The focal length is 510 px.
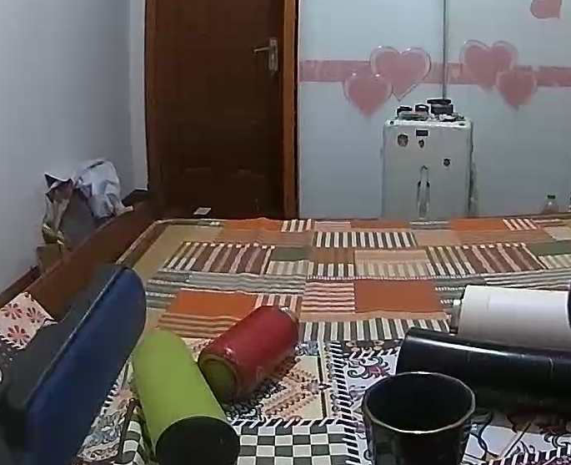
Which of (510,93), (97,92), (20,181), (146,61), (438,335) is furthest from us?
(146,61)

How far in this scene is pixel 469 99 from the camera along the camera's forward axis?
88.27 inches

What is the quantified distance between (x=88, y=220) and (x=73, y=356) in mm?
2103

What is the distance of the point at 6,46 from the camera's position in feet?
5.223

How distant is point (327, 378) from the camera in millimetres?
513

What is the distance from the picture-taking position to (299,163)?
2414mm

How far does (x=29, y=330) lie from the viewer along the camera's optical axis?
30.61 inches

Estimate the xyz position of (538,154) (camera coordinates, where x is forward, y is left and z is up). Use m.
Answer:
(2.288, -1.238, 0.348)

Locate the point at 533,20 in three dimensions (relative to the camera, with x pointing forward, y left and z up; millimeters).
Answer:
(2088, -1179, 983)

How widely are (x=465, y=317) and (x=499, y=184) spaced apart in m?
2.087

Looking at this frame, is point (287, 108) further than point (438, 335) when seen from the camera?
Yes

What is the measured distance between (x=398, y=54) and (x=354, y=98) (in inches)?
11.41

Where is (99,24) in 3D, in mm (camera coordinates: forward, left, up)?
(2388, 999, 1018)

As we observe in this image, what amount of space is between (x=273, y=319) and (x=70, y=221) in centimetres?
171.3

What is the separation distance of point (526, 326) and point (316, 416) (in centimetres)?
21.3

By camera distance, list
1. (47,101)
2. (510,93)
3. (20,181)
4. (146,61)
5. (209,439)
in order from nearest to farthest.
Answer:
(209,439) < (20,181) < (47,101) < (510,93) < (146,61)

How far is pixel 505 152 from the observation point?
7.546 ft

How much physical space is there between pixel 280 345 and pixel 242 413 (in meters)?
0.086

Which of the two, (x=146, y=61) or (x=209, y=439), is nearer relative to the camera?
(x=209, y=439)

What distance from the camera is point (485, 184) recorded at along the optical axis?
7.731 ft

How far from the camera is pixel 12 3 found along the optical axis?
1.577m

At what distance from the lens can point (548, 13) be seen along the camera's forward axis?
6.789 feet

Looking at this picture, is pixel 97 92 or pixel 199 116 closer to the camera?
pixel 97 92
